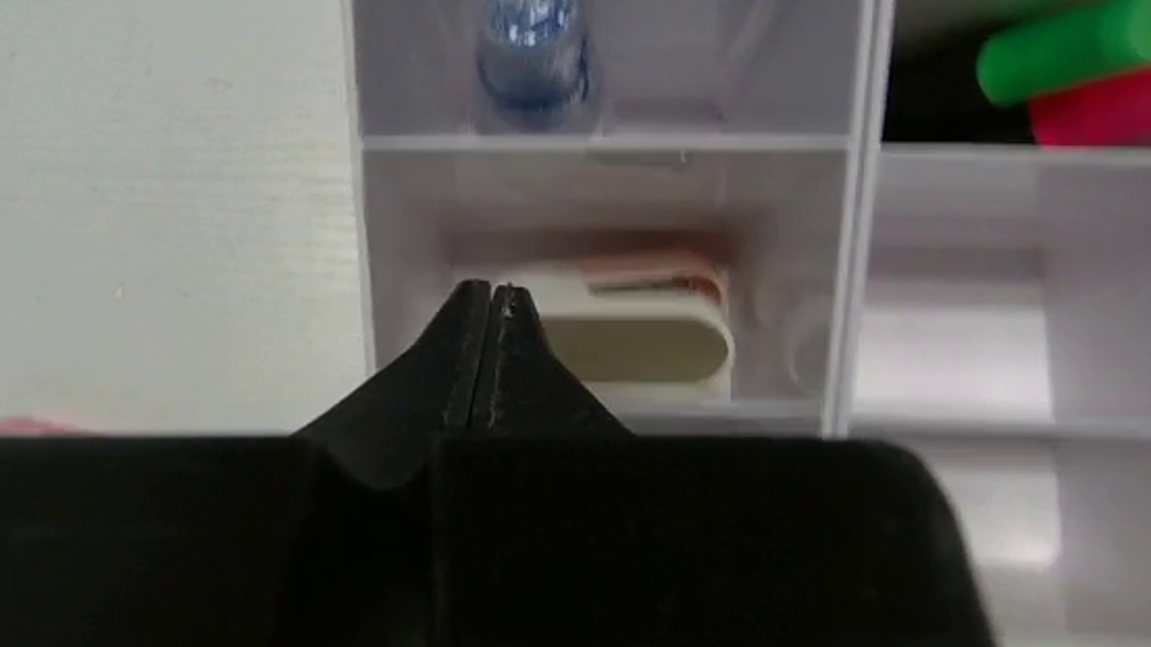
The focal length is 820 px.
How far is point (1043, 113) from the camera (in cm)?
19.8
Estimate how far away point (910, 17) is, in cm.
19.3
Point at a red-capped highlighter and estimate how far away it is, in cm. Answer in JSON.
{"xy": [1129, 109], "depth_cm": 18.8}
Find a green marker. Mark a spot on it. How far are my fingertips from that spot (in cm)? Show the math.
Where the fingertips would meet: pixel (494, 303), depth ≈ 14.9 cm
Green marker: pixel (1129, 32), depth ≈ 16.5 cm
Forward = object depth - fingertip depth = 16.5 - 14.9 = 1.6 cm
Right of the fingertips ≈ 12.9 cm
Down from the fingertips ≈ -5.3 cm
Distance = sqrt(forward^2 + right^2 + down^2) = sqrt(1.6^2 + 12.9^2 + (-5.3)^2) = 14.0 cm
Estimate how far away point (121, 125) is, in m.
0.283
